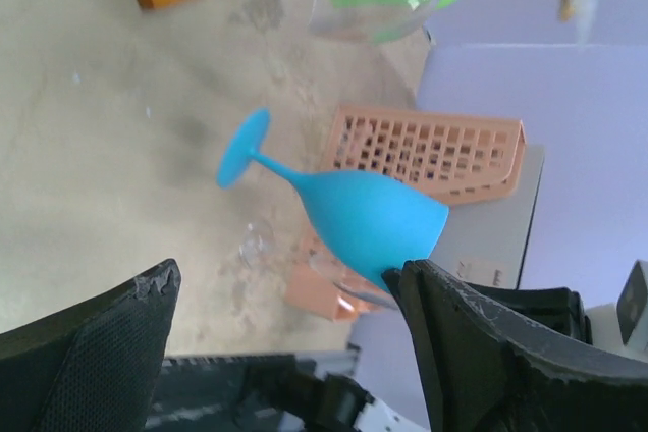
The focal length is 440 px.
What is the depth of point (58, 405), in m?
0.080
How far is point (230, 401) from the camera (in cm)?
58.1
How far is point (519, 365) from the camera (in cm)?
7.3
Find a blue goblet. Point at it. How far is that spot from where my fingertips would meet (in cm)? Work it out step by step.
Where the fingertips would meet: pixel (300, 265), depth ≈ 14.8 cm
Blue goblet: pixel (378, 222), depth ≈ 30.6 cm
Ahead = object depth − fingertip depth = 30.6 − 14.8 = 15.8 cm
Right of the fingertips ≈ 4.6 cm
Down from the fingertips ≈ -0.3 cm
Distance = √(ahead² + right² + down²) = √(15.8² + 4.6² + (-0.3)²) = 16.5 cm
